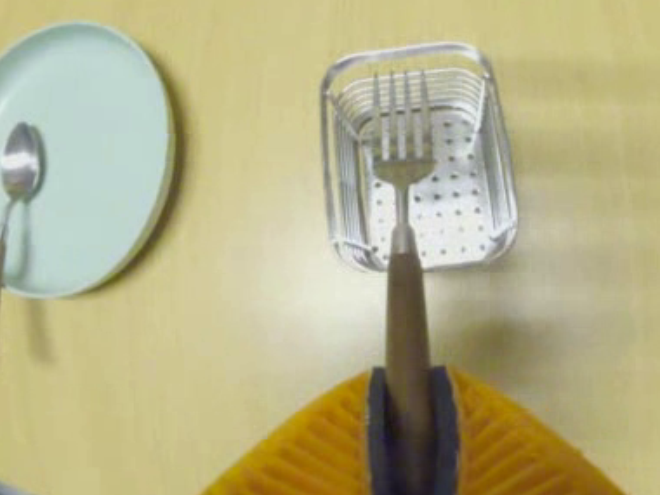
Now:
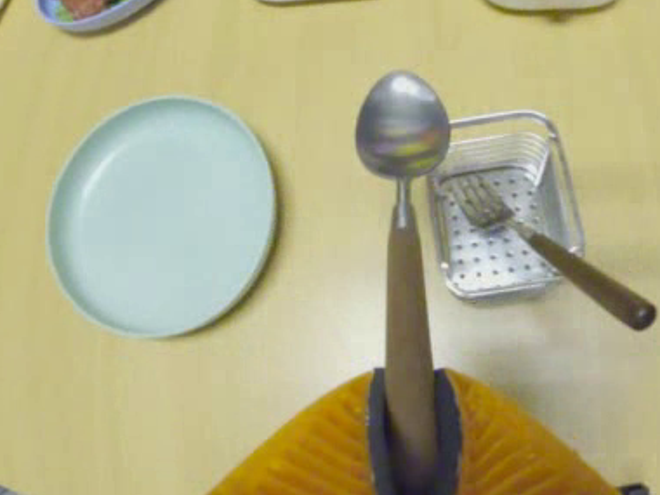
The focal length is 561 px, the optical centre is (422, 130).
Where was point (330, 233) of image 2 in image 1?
[237, 176]
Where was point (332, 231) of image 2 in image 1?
[239, 174]
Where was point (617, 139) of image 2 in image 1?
[577, 76]
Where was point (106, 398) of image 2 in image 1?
[14, 360]
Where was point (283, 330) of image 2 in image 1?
[184, 290]
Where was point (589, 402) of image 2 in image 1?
[528, 388]
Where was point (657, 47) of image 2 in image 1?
out of view
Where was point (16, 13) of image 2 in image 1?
out of view
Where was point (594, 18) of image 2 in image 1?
out of view
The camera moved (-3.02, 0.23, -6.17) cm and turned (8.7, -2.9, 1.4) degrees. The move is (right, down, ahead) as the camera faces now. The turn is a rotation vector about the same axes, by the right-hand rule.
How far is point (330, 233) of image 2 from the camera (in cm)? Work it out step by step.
In image 1: (237, 176)
Lens distortion: too large to triangulate
Depth ≈ 38.3 cm
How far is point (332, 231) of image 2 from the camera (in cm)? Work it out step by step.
In image 1: (239, 174)
Lens distortion: too large to triangulate
Depth ≈ 38.3 cm
